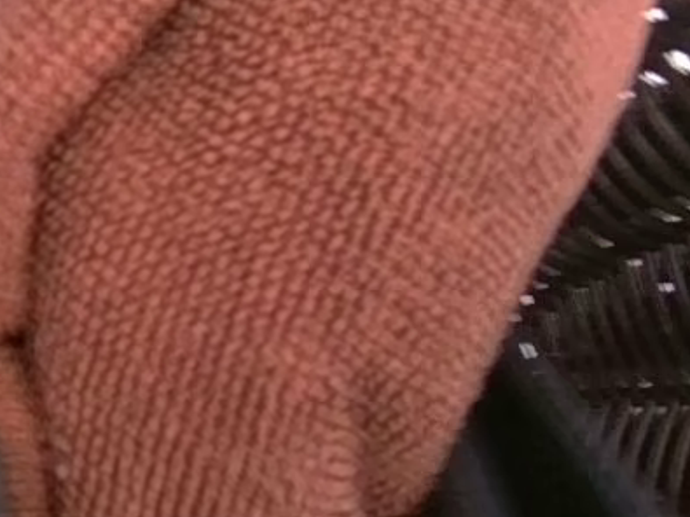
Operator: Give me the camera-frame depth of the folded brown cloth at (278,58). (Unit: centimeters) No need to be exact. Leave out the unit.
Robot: 6
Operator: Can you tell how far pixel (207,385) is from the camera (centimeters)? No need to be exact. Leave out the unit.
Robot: 6
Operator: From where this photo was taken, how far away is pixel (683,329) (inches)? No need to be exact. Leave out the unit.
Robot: 7
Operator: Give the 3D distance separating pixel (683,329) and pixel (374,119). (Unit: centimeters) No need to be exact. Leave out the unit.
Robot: 13
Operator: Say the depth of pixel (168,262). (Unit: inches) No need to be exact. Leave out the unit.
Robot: 2
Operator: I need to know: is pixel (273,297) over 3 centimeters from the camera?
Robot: Yes.
